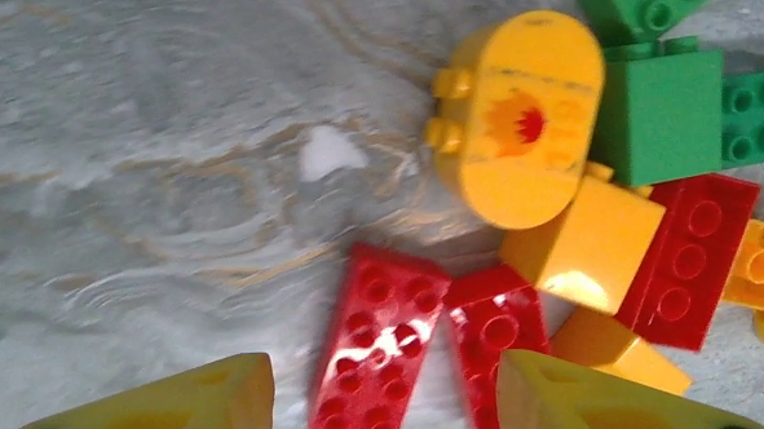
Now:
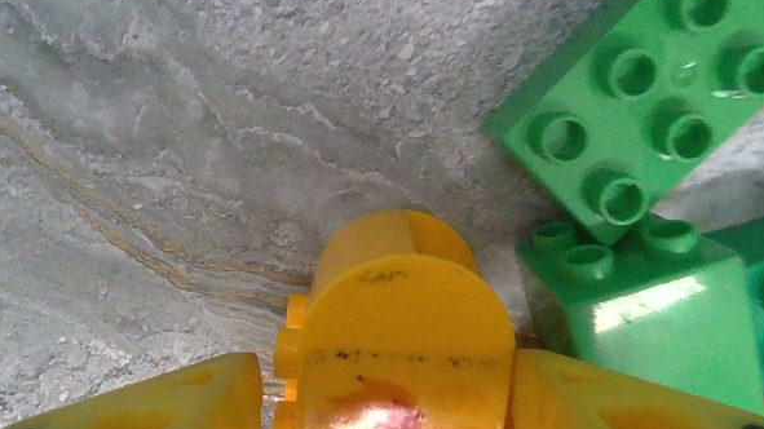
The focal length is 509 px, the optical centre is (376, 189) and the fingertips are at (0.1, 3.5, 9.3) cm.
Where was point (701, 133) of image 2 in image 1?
out of view
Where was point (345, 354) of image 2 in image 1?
[508, 71]
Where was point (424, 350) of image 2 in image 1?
[552, 72]
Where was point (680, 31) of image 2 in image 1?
out of view
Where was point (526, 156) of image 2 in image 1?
out of view
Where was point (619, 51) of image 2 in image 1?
out of view
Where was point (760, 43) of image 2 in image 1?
out of view
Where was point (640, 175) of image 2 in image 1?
[670, 3]
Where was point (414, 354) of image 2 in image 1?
[546, 78]
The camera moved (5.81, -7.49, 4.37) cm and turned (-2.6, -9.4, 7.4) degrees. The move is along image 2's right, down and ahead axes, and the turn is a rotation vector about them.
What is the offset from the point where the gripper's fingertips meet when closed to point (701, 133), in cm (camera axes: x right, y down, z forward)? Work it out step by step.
In image 1: out of view, so can't triangulate
Depth by eye ≈ 9.2 cm
Right of the camera = (x - centre x) · depth / focal length = (701 - 376) · 9.2 / 509 = 5.9 cm
Down from the camera = (y - centre y) · depth / focal length = (133 - 189) · 9.2 / 509 = -1.0 cm
From the fingertips = (right, down, depth) - fingertips = (5.9, -1.0, 9.2) - (0.1, 3.5, 9.3) = (5.8, -4.5, -0.1) cm
Between the fingers? no
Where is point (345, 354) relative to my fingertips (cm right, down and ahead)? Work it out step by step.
In image 1: (508, 71)
Lens distortion: small
With the camera's turn undone = (508, 71) rotated by (2.6, 9.4, -7.4) degrees = (585, 16)
Shift in y = 16 - 354 = -338 px
Pixels from centre = 16 - 189 = -173 px
Depth = (focal length · move down - pixels from centre · move ahead) / shift = (509 · (-7.49) - (-173) · 4.37) / (-338) = (-3812.41 - (-756.01)) / (-338) = -3056.4 / (-338) = 9.0 cm
Right of the camera = (x - centre x) · depth / focal length = (345 - 376) · 9.0 / 509 = -0.5 cm
Down from the camera = (y - centre y) · depth / focal length = (354 - 189) · 9.0 / 509 = 2.9 cm
From the fingertips = (right, down, depth) - fingertips = (-0.5, 2.9, 9.0) - (0.1, 3.5, 9.3) = (-0.6, -0.6, -0.3) cm
Between the fingers? yes
